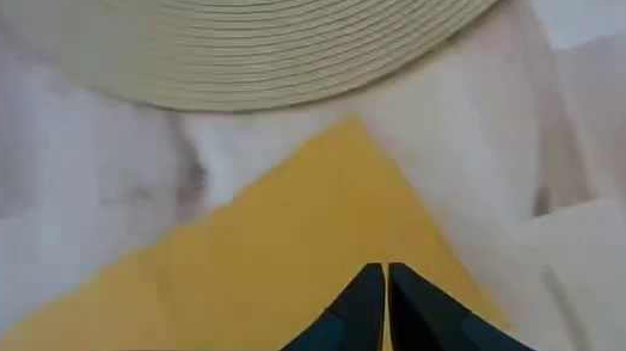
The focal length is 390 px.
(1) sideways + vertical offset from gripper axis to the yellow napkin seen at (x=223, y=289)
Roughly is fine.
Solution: Depth aside, aligning with the yellow napkin seen at (x=223, y=289) needs a move of 71 mm left and 40 mm down.
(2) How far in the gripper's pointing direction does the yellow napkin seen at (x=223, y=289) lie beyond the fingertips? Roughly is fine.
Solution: In the pointing direction, the distance still to close between the jaws and the yellow napkin seen at (x=223, y=289) is 64 mm.
